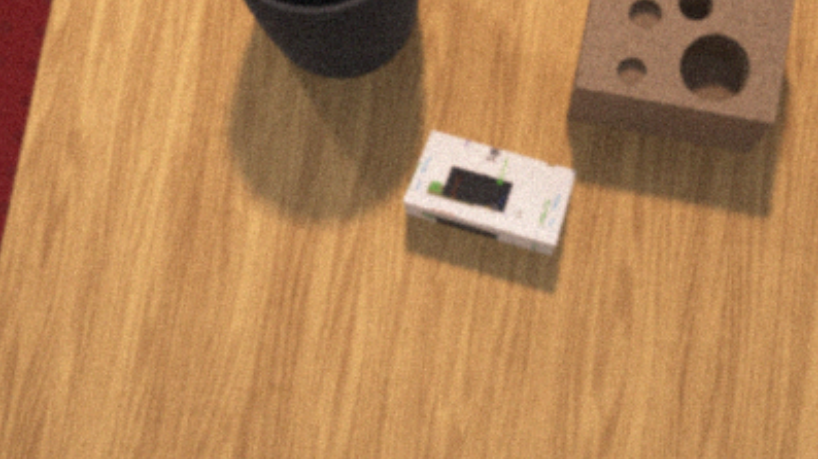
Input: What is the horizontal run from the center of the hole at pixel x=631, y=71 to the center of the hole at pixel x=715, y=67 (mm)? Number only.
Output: 44
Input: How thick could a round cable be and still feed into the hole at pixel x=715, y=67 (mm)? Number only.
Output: 38
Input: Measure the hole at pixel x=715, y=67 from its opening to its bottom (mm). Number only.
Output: 28
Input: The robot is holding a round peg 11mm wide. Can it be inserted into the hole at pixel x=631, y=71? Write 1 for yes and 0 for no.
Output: 1
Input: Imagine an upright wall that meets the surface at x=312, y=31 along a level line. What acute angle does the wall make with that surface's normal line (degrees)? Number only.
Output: 89
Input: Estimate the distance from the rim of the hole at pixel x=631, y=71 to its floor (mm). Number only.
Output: 6
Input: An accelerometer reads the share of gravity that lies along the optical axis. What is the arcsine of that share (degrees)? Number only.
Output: 77
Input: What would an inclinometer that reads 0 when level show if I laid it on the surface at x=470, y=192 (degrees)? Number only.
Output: 29
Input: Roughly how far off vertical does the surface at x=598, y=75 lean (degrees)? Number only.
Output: 90
